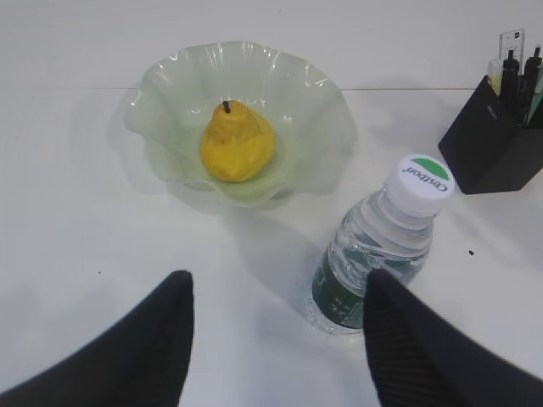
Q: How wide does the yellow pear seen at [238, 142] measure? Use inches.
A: 2.7
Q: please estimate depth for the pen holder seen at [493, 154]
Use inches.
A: 16.0
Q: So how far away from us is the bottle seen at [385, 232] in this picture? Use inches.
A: 9.5
